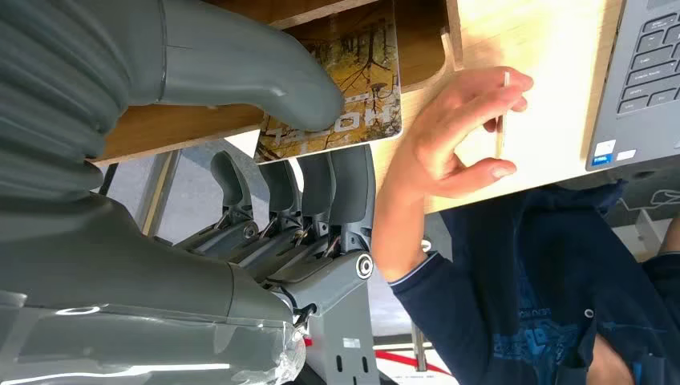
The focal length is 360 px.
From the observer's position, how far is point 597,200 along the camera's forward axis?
592 millimetres

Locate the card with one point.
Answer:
[354, 88]
